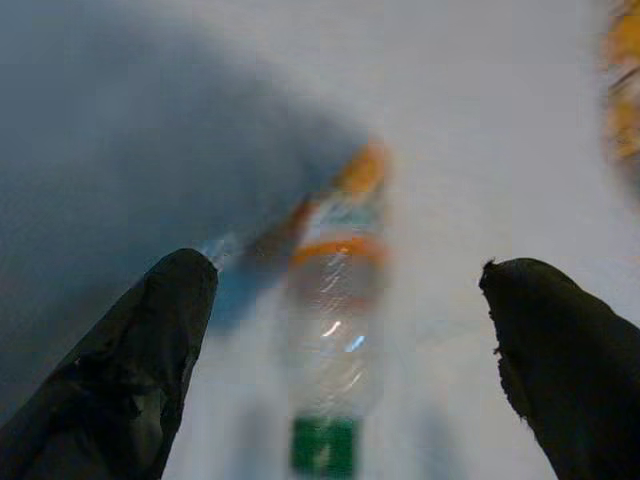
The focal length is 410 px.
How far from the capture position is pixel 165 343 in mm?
71

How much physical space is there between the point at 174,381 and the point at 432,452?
0.16 meters

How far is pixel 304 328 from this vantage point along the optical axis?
21.4 centimetres

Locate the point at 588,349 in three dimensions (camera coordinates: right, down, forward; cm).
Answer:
(4.5, 1.9, 6.7)

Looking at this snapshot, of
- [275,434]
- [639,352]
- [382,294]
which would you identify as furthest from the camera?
[382,294]

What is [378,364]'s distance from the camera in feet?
0.71

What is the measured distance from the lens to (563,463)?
0.07 metres

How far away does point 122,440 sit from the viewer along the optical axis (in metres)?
0.06

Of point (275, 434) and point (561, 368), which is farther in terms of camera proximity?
point (275, 434)

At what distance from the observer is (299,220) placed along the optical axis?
21.7 centimetres

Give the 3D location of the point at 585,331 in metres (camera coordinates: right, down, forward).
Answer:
(0.045, 0.016, 0.069)

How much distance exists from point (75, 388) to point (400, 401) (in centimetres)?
17.8

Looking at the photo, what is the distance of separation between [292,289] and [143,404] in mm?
153

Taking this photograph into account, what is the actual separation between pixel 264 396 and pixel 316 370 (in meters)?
0.03

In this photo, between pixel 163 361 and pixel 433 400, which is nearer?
pixel 163 361

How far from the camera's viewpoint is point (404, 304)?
239mm

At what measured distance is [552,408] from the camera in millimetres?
74

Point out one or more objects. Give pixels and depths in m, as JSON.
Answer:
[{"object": "bottle", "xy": [336, 310], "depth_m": 0.213}]
